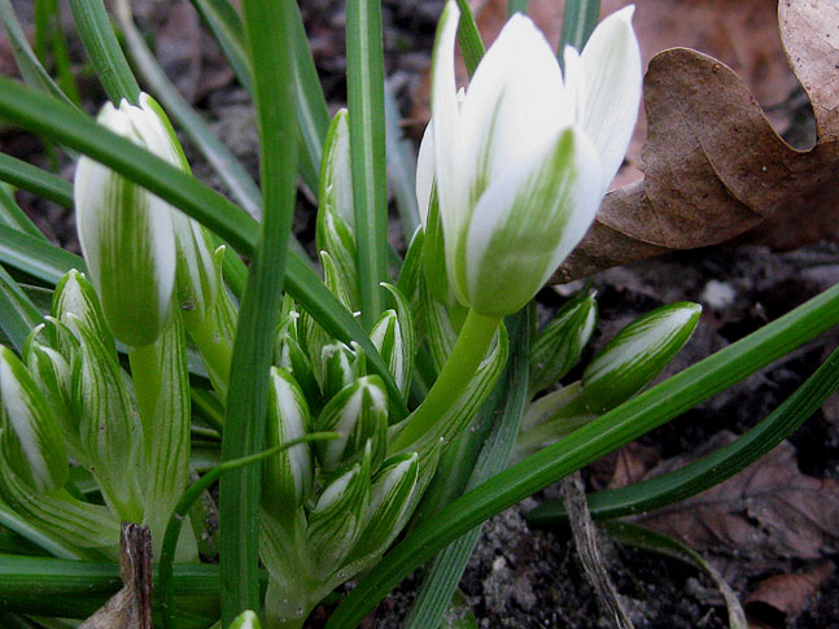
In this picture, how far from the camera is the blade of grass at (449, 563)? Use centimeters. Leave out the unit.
10.9
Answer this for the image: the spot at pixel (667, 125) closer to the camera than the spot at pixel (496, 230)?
No
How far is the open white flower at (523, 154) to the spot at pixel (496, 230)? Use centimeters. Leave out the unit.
0.5
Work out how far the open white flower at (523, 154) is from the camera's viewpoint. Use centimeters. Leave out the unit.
8.4
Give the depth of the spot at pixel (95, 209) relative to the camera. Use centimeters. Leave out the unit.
8.6
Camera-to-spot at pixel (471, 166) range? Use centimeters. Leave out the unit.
8.9
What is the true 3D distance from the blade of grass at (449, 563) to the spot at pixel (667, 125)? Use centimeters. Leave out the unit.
4.2
